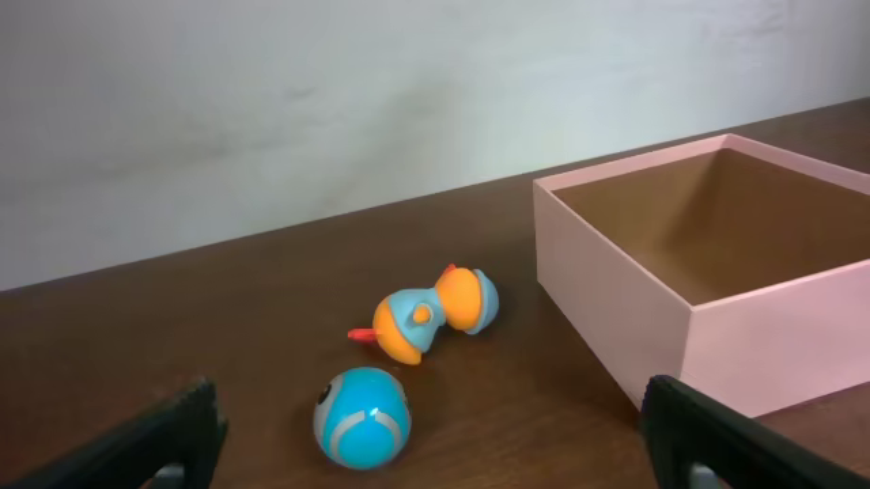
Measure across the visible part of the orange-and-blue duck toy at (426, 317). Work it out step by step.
Real size ≈ 10.0 cm
Opposite edges: (378, 343), (491, 284)
Size in the image = √((491 - 378)² + (343 - 284)²) = 127 px
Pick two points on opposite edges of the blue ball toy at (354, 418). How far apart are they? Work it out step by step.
Real size ≈ 5.6 cm
Opposite edges: (314, 418), (409, 418)
Size in the image = 409 - 314 = 95 px
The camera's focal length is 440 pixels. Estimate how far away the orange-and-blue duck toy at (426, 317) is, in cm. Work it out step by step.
Distance = focal length · real size / size in the image = 440 · 10.0 / 127 = 34.6 cm
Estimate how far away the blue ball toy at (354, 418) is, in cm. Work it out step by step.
Distance = focal length · real size / size in the image = 440 · 5.6 / 95 = 25.9 cm
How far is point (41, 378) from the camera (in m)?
0.409
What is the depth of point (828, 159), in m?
0.536
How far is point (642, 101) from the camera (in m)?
0.632
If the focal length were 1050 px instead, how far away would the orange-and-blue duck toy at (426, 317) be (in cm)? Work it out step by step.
Distance = focal length · real size / size in the image = 1050 · 10.0 / 127 = 82.7 cm
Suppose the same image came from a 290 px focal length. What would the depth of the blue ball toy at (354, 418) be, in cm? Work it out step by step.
Distance = focal length · real size / size in the image = 290 · 5.6 / 95 = 17.1 cm
